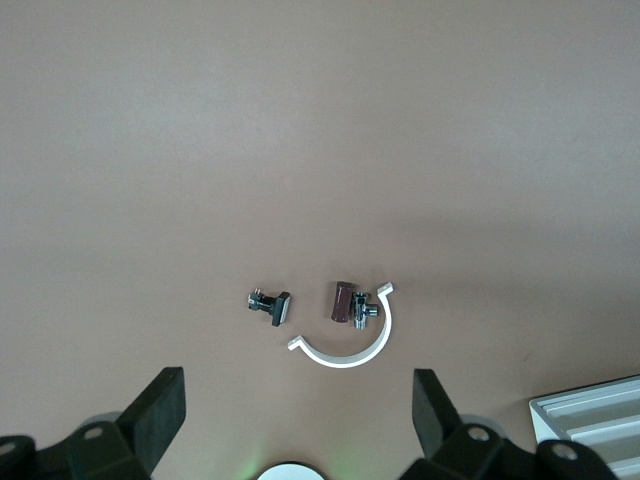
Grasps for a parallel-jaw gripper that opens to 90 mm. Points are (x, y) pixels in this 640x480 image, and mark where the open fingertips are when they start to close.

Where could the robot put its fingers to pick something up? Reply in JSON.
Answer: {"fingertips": [[354, 344], [372, 364]]}

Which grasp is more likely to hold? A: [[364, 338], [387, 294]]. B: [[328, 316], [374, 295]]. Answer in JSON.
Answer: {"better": "B", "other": "slips"}

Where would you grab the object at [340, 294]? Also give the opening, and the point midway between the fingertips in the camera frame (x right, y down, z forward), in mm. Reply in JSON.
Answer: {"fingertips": [[343, 326], [363, 285]], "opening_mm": 78, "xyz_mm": [50, 102, 638]}

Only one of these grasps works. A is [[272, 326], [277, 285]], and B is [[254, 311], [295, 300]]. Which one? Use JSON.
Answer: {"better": "A", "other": "slips"}

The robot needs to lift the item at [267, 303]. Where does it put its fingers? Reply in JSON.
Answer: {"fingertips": [[246, 303], [291, 310]]}

